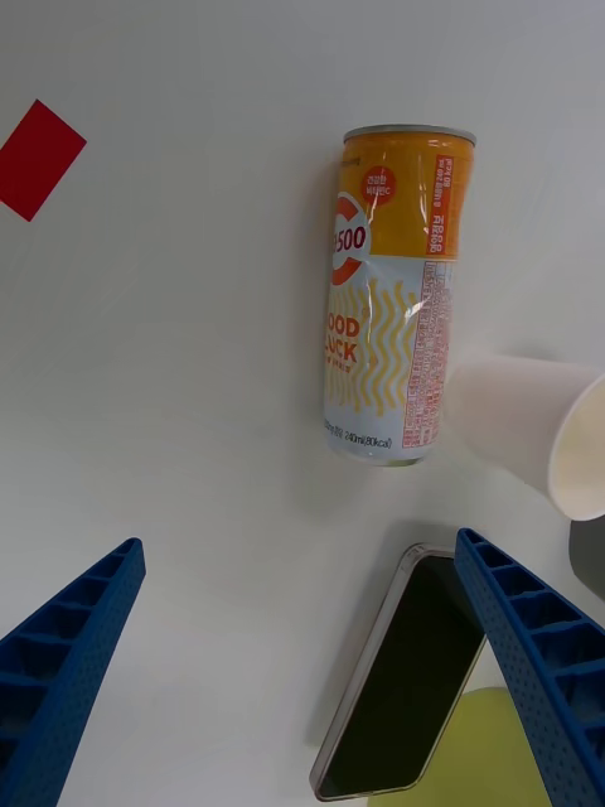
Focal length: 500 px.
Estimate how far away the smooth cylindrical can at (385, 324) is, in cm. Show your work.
True span ≈ 12.6 cm
Edges: (368, 458), (411, 126)
Span in the image = sqrt((411 - 368)^2 + (458 - 126)^2) = 335 px
Distance from the camera = focal length * true span / span in the image = 500 * 12.6 / 335 = 18.8 cm
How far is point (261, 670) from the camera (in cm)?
28.0
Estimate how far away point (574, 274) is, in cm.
28.8
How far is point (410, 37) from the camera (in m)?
0.21
